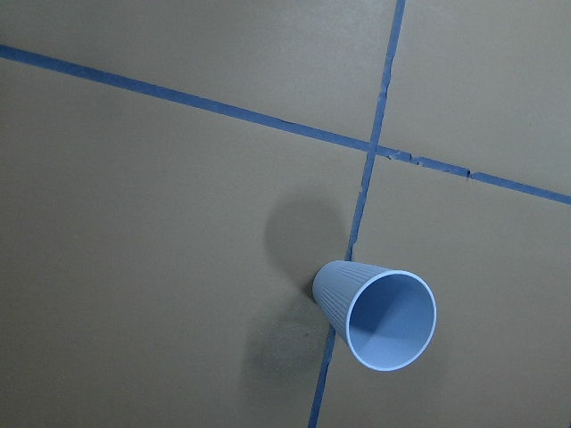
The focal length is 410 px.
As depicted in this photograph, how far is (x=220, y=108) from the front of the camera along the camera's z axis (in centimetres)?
37.9

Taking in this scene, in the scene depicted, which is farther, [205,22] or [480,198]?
[480,198]

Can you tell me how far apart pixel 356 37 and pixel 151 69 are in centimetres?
20.1

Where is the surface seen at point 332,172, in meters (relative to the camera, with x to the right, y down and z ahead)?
(0.047, -0.044, 0.420)

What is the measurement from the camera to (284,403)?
42.9 centimetres

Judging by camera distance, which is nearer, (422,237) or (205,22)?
(205,22)

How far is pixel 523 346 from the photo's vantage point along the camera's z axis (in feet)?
1.73

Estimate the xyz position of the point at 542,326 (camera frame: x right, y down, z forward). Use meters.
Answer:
(0.330, 0.142, 0.533)

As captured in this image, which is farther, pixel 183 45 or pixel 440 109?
pixel 440 109

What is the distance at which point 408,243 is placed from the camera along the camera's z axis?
456 mm

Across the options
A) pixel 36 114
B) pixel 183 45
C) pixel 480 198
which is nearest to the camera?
pixel 36 114

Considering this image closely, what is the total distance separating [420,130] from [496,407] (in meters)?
0.36

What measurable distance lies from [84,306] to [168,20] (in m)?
0.26

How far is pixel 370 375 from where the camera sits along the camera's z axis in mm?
459

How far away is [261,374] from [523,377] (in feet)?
1.15

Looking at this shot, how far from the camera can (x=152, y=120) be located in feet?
1.19

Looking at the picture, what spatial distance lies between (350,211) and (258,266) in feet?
0.36

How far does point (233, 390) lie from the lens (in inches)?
16.15

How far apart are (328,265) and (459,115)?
0.733ft

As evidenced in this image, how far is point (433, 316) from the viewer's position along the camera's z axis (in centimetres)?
34.5

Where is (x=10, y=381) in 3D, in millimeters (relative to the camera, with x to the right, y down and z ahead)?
(-232, 139, 347)

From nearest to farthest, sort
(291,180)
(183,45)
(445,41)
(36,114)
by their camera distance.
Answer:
1. (36,114)
2. (183,45)
3. (291,180)
4. (445,41)

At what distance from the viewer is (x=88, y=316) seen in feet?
1.19
